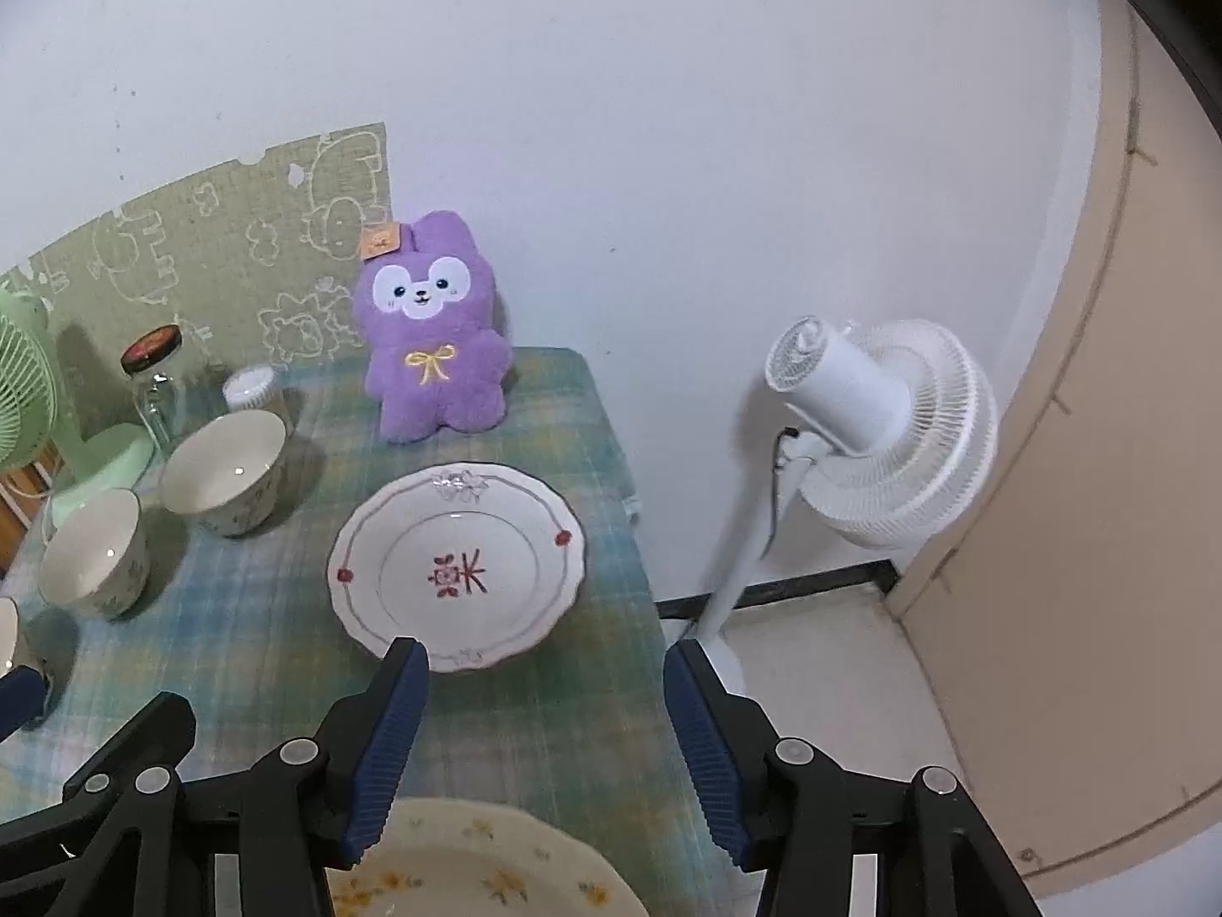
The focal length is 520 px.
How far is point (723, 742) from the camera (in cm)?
7.7
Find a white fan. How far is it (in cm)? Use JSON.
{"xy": [896, 452], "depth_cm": 46.2}
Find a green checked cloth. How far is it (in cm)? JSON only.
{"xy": [564, 733], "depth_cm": 28.9}
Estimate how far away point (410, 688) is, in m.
0.097
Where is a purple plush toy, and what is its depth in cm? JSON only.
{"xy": [423, 299], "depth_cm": 42.1}
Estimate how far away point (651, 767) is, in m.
0.272
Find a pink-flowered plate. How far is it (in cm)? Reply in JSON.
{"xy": [465, 558], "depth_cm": 37.1}
